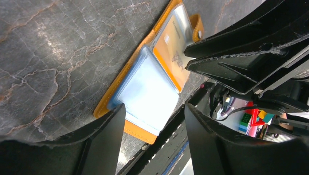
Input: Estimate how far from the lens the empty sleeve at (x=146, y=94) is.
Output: 6.7 in.
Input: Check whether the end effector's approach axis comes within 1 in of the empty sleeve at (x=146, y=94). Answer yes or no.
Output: Yes.
